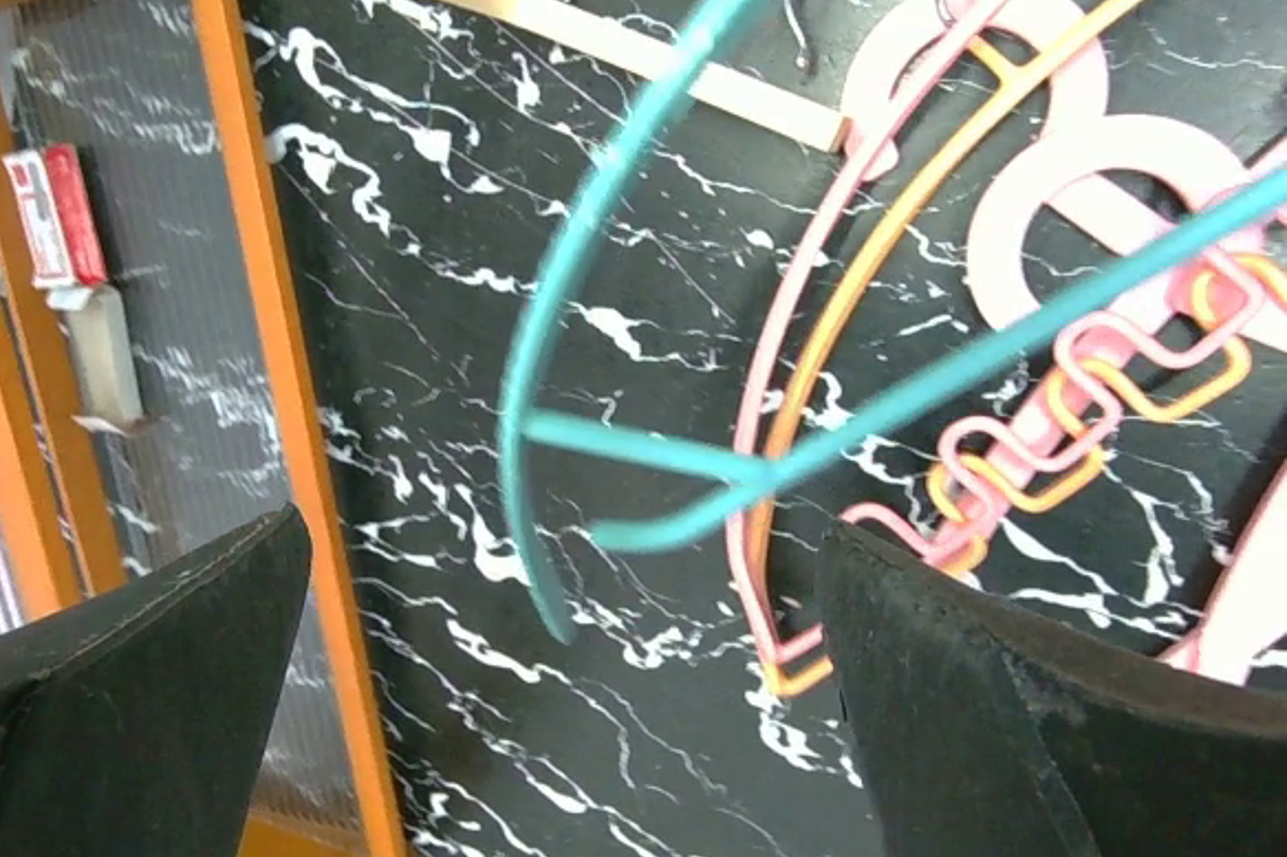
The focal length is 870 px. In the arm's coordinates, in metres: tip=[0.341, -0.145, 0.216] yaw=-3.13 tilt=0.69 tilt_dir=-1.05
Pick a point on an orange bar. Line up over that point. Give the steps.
Orange bar: at (40, 576)
Spot straight below the gripper: (758, 337)
Error right in the image ≈ -0.209 m
Error up in the image ≈ -0.072 m
Image right, in the arm's axes = (cos(yaw), sin(yaw)) = (cos(-3.13), sin(-3.13)) = (-1.000, -0.012)
Image up, in the arm's axes = (-sin(yaw), cos(yaw)) = (0.012, -1.000)
Move = error right · image right + error up · image up = -0.209 · (-1.000, -0.012) + (-0.072) · (0.012, -1.000) = (0.208, 0.075) m
New position = tip + move = (0.341, -0.145) + (0.208, 0.075) = (0.549, -0.070) m
Distance to move = √(0.208² + 0.075²) = 0.221 m
Lined up before moving (within 0.02 m)? 0.221 ≥ 0.02, so no
